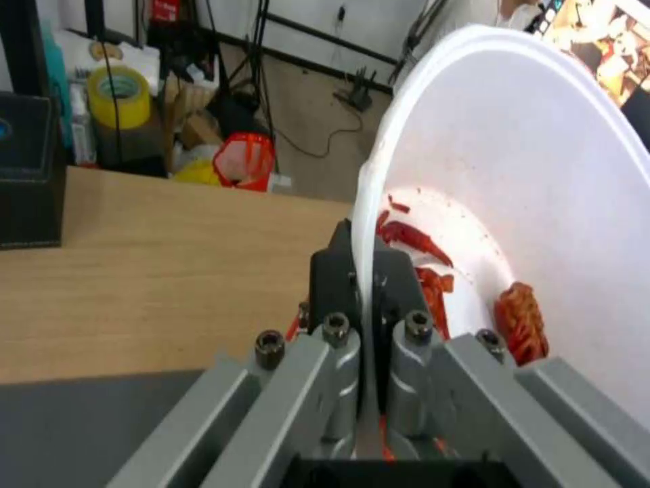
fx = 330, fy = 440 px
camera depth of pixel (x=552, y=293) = 22 cm
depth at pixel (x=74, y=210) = 46 cm
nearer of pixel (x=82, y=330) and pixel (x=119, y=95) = Pixel (x=82, y=330)
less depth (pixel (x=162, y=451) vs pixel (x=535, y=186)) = Pixel (x=162, y=451)
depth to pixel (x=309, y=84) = 278 cm
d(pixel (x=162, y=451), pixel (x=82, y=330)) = 41 cm
